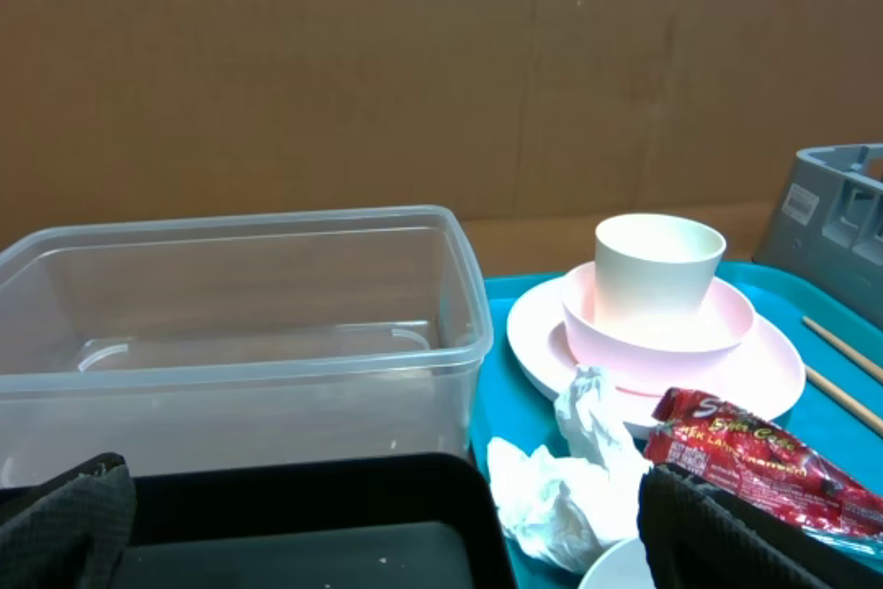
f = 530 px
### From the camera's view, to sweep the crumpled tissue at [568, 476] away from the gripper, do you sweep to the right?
yes

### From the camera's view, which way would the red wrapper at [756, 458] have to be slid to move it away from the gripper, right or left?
right

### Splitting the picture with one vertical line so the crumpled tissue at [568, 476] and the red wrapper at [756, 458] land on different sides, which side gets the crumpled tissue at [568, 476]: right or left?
left

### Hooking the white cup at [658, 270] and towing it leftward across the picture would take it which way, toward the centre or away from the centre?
toward the centre

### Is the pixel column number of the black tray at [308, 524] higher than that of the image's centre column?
no

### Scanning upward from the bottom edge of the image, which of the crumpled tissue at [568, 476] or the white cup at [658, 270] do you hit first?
the crumpled tissue

